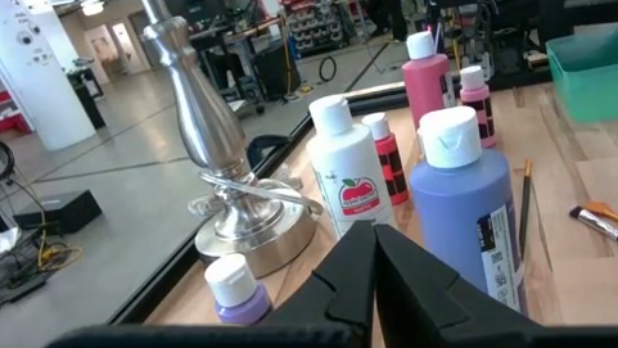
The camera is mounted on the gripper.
- Compare the depth of the surface at (432, 239) and the surface at (594, 159). Which is farther?
- The surface at (594, 159)
- Compare the depth of the surface at (122, 211) and the surface at (479, 236). Which is farther?
- The surface at (122, 211)
- Compare the depth of the surface at (48, 280) and the surface at (413, 176). Which is farther?
- The surface at (48, 280)
- Given 20 in, is the surface at (437, 168) nearer the camera than that?
- Yes
- Could you tell me how far apart the surface at (122, 211) and the surface at (437, 168) really are (inches)?
- 108.4 in
- How far is it from the surface at (413, 176) over to the surface at (432, 239) (inches)?
- 1.4 in
